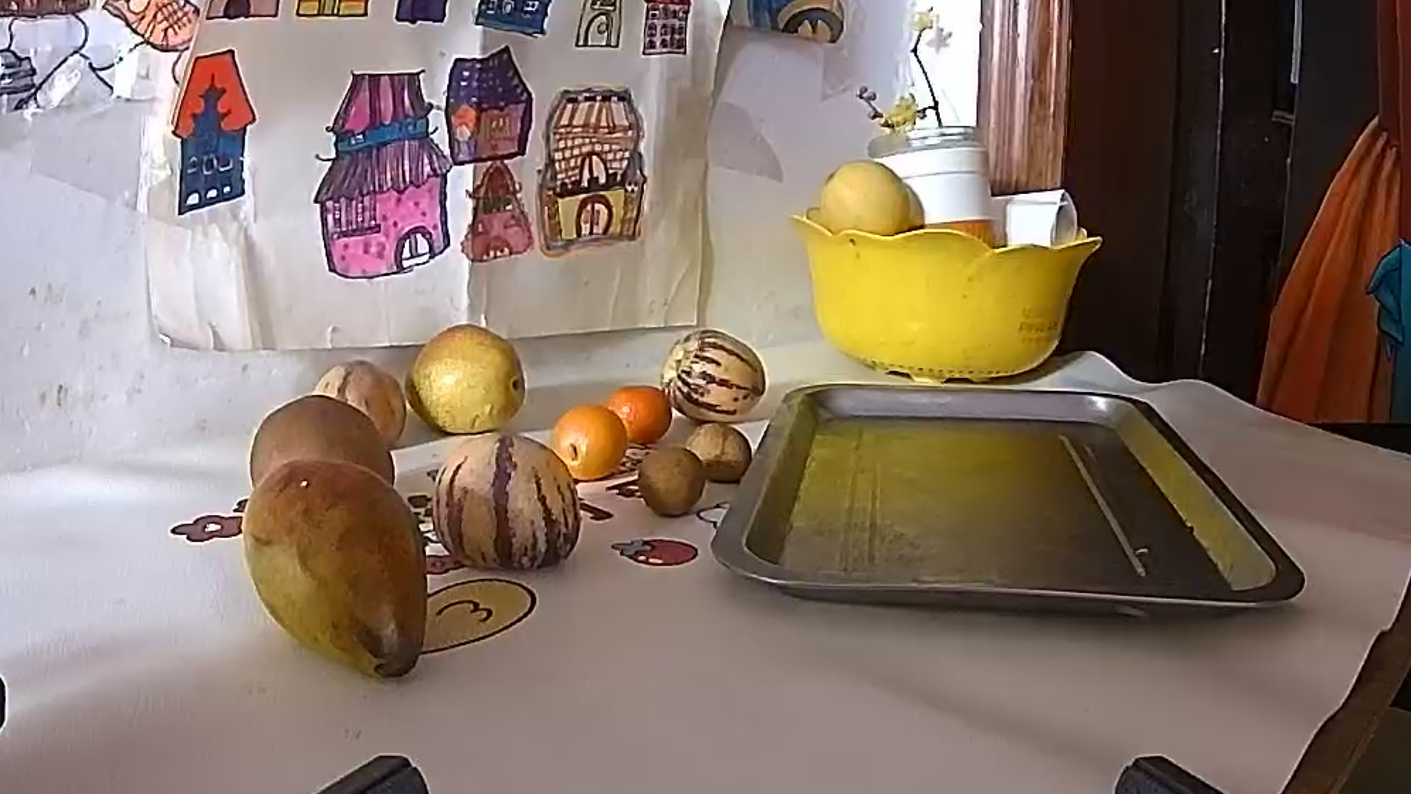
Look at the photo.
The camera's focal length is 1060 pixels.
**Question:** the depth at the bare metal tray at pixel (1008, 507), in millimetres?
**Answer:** 443 mm.

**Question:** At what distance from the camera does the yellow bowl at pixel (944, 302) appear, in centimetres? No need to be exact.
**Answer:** 64 cm.

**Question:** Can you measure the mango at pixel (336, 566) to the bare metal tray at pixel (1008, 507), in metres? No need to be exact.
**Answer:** 0.28 m.

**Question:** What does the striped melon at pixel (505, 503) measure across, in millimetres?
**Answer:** 50 mm.

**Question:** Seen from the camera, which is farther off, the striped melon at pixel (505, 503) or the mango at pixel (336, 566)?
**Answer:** The striped melon.

